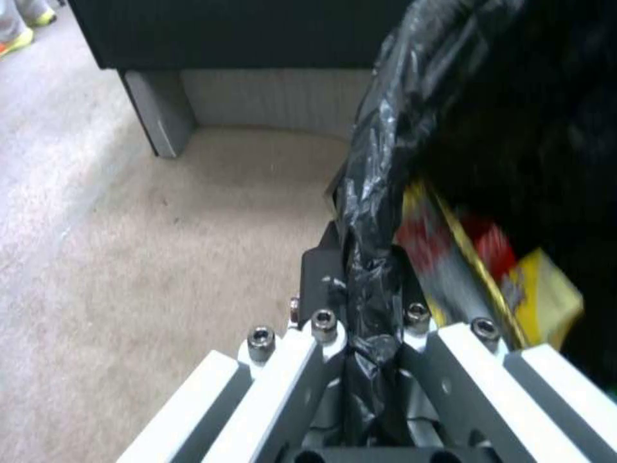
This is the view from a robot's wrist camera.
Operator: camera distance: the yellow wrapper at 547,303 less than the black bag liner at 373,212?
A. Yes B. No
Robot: B
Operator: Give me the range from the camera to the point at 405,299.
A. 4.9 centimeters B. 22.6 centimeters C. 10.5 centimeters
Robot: C
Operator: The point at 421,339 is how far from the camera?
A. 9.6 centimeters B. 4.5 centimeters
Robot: A
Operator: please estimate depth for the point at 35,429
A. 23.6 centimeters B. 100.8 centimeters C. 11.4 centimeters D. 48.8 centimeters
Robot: D
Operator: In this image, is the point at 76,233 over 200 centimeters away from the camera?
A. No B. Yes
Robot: A
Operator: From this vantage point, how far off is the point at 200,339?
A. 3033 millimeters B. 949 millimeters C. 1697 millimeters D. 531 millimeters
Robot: D
